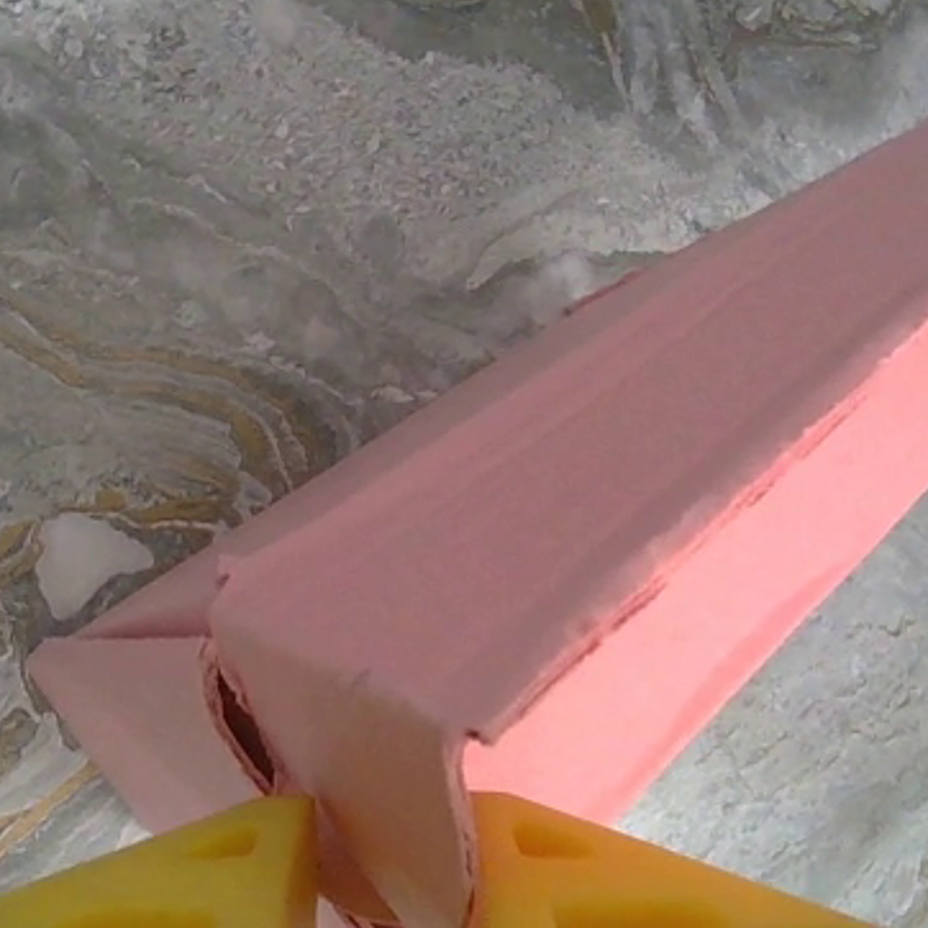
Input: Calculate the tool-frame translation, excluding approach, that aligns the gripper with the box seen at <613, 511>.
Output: right by 19 mm; up by 33 mm
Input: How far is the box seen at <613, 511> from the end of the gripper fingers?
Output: around 38 mm
